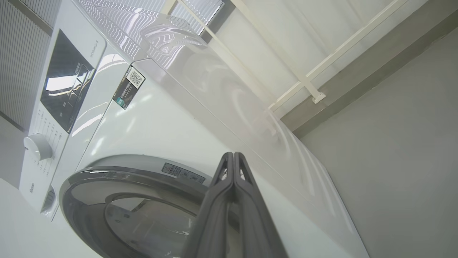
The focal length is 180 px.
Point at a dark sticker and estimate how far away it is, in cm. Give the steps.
Pixel: (170, 168)
Endpoints: (163, 166), (204, 179)
Apparent size = sqrt((204 - 163)^2 + (179 - 166)^2) = 43 px
Real size: about 7.2 cm
Depth = focal length * real size / apparent size = 180 * 7.2 / 43 = 30.1 cm
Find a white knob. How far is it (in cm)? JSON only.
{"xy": [35, 142], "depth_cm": 31.8}
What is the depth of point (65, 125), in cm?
29.9
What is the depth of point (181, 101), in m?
0.239
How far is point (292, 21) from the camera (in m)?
0.863
